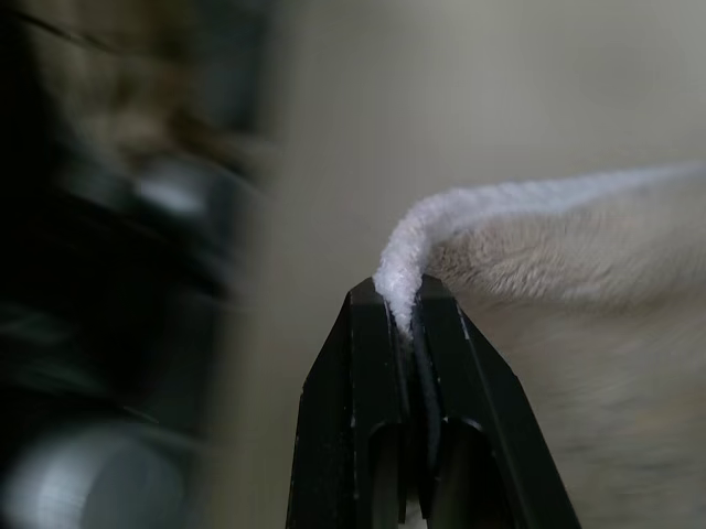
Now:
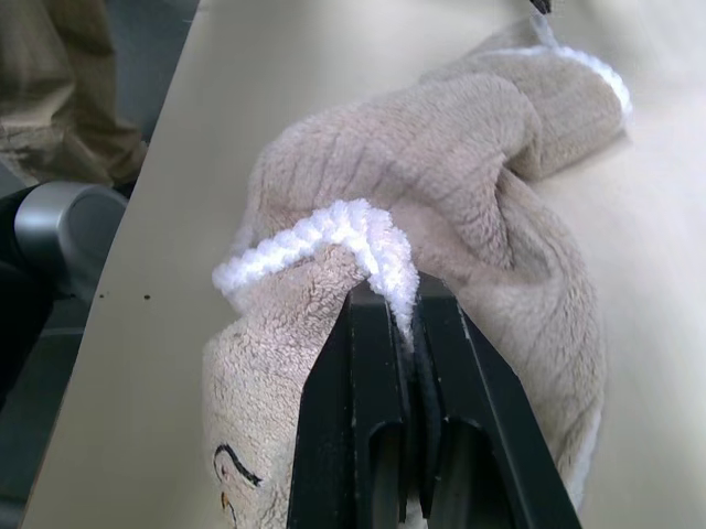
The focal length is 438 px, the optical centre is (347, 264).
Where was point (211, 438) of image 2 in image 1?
hidden
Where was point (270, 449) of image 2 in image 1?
hidden
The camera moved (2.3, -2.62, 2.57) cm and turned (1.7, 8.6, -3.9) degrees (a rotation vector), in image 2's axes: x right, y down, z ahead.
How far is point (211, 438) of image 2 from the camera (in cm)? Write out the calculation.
Match in image 1: hidden, so can't triangulate
Estimated depth: about 11.2 cm
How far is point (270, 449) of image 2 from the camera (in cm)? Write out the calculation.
Match in image 1: hidden, so can't triangulate
Estimated depth: about 10.1 cm
